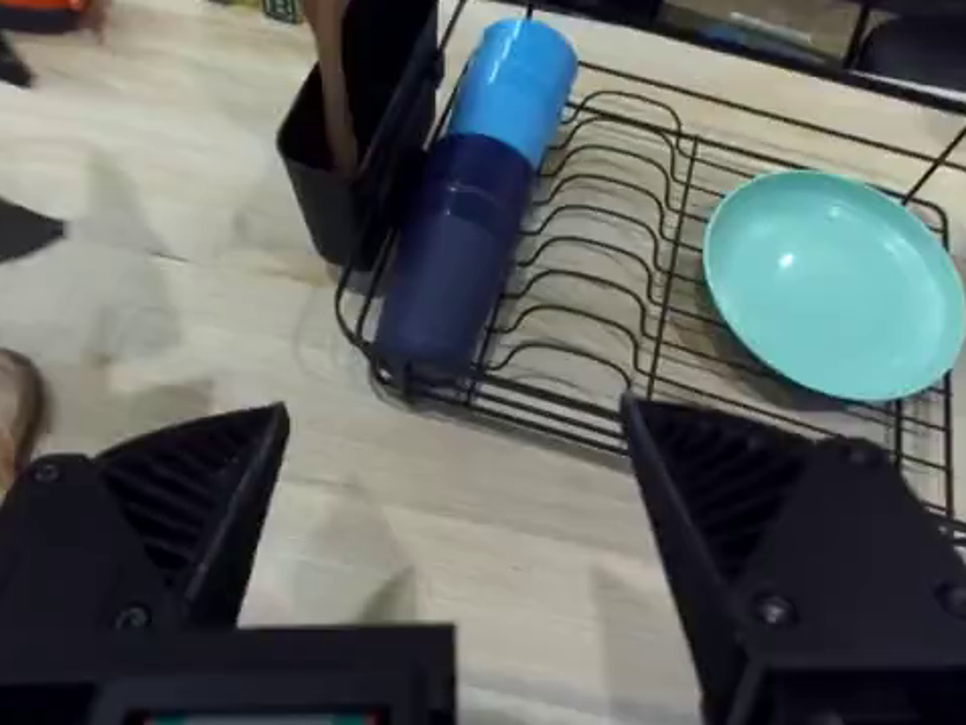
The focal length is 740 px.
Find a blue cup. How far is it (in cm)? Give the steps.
Pixel: (513, 88)
Opposite edges: (469, 66), (564, 106)
Apparent size = √((564 − 469)² + (106 − 66)²) = 103 px
Real size ≈ 6.9 cm
Distance from the camera = focal length × real size ÷ apparent size = 740 × 6.9 ÷ 103 = 49.6 cm
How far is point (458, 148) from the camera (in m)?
0.448
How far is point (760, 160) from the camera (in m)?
0.577
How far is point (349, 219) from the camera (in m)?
0.421
